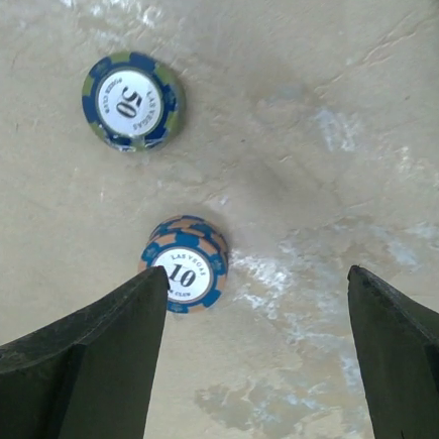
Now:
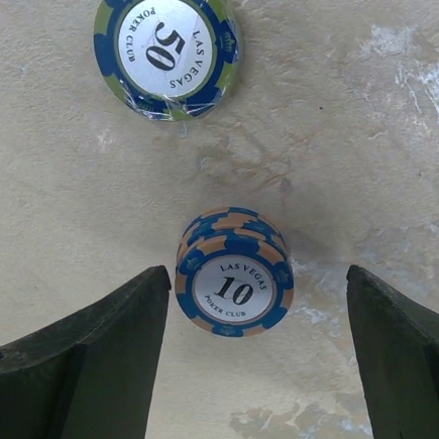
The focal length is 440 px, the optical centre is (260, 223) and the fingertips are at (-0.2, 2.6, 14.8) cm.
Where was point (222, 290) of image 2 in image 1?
[172, 274]
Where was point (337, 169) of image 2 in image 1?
[259, 184]
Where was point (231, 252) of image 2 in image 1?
[179, 245]
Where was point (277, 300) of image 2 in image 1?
[213, 283]
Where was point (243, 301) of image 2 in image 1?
[188, 283]
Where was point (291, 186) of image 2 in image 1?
[226, 198]
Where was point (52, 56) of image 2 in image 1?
[55, 111]
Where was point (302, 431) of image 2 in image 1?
[255, 406]
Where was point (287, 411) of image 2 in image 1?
[241, 387]
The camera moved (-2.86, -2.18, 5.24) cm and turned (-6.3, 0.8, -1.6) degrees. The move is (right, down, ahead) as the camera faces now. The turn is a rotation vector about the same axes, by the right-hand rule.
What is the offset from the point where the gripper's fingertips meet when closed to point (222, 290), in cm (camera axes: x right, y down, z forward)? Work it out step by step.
In image 1: (172, 274)
Lens distortion: small
With the camera's turn undone = (172, 274) rotated by (6.3, -0.8, 1.6) degrees = (165, 223)
Disparity in y = 223 - 290 = -67 px
Pixels from centre = 223 - 223 = 0 px
Depth = (focal length * move down - pixels from centre * move ahead) / disparity = (440 * (-2.18) - 0 * 5.24) / (-67) = (-959.2 - 0) / (-67) = -959.2 / (-67) = 14.3 cm
Right of the camera = (x - centre x) * depth / focal length = (222 - 260) * 14.3 / 440 = -1.2 cm
Down from the camera = (y - centre y) * depth / focal length = (290 - 223) * 14.3 / 440 = 2.2 cm
Offset = (right, down, depth) - fingertips = (-1.2, 2.2, 14.3) - (-0.2, 2.6, 14.8) = (-1.0, -0.4, -0.5) cm
Between the fingers? yes
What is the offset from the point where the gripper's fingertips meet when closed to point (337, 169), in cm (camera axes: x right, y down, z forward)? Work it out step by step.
In image 1: (259, 184)
Lens distortion: small
With the camera's turn undone = (259, 184) rotated by (6.3, -0.8, 1.6) degrees = (255, 134)
Disparity in x = 255 - 337 = -82 px
Pixels from centre = 255 - 260 = -5 px
Depth = (focal length * move right - pixels from centre * move ahead) / disparity = (440 * (-2.86) - (-5) * 5.24) / (-82) = (-1258.4 - (-26.2)) / (-82) = -1232.2 / (-82) = 15.0 cm
Right of the camera = (x - centre x) * depth / focal length = (337 - 260) * 15.0 / 440 = 2.6 cm
Down from the camera = (y - centre y) * depth / focal length = (169 - 223) * 15.0 / 440 = -1.8 cm
Offset = (right, down, depth) - fingertips = (2.6, -1.8, 15.0) - (-0.2, 2.6, 14.8) = (2.8, -4.4, 0.2) cm
Between the fingers? no
